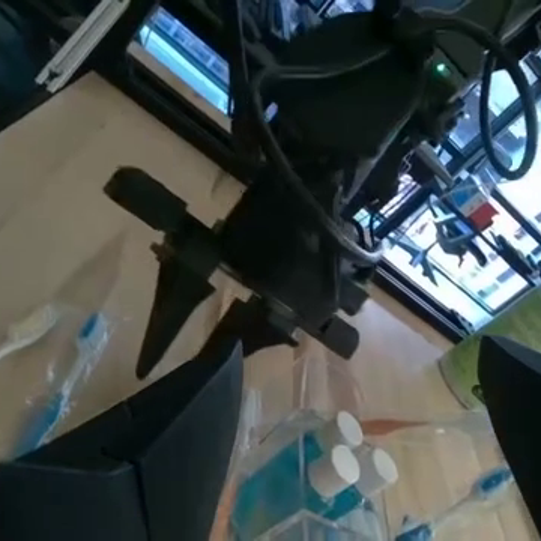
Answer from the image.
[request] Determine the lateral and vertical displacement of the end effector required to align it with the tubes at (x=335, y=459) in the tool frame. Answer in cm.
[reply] 0.4 centimetres left, then 13.4 centimetres down.
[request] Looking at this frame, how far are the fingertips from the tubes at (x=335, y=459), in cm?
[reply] About 17.7 centimetres.
